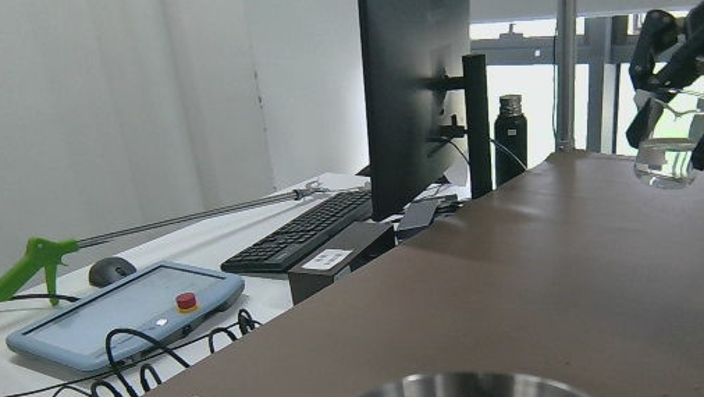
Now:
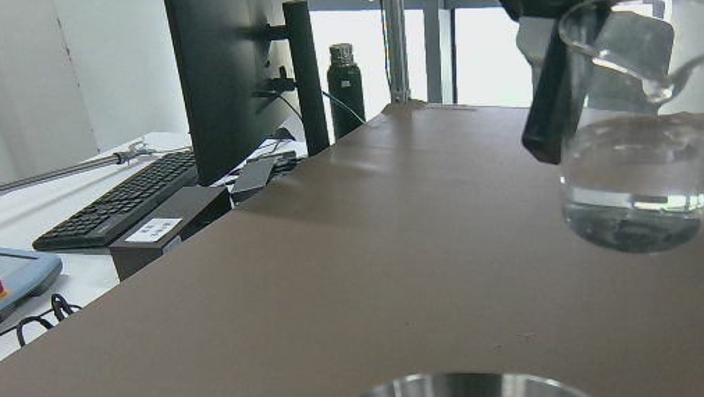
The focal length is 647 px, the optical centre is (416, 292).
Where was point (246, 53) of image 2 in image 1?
[425, 101]
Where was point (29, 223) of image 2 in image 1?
[218, 247]
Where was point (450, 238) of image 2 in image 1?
[613, 285]
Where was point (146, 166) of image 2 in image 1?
[320, 203]
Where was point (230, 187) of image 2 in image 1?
[396, 225]
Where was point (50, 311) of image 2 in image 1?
[236, 324]
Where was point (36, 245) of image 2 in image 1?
[224, 267]
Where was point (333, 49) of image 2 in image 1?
[503, 99]
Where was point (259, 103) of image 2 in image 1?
[431, 148]
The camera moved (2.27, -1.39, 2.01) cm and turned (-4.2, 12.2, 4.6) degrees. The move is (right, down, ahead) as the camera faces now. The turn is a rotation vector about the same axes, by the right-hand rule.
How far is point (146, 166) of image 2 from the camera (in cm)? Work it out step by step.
Same point in image 1: (320, 203)
Lens distortion: small
Corrected for the turn = (320, 203) rotated by (4.2, -12.2, -4.6) degrees = (161, 162)
Disparity in x = 161 - 146 = 15 px
Pixels from centre = 161 - 416 = -255 px
Depth = (focal length * move right - pixels from centre * move ahead) / disparity = (647 * 2.27 - (-255) * 2.01) / 15 = (1468.69 - (-512.55)) / 15 = 1981.24 / 15 = 132.1 cm
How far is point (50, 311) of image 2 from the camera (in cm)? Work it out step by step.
Same point in image 1: (236, 324)
Lens distortion: small
Corrected for the turn = (236, 324) rotated by (4.2, -12.2, -4.6) degrees = (78, 299)
Disparity in x = 78 - 50 = 28 px
Pixels from centre = 78 - 416 = -338 px
Depth = (focal length * move right - pixels from centre * move ahead) / disparity = (647 * 2.27 - (-338) * 2.01) / 28 = (1468.69 - (-679.38)) / 28 = 2148.07 / 28 = 76.7 cm
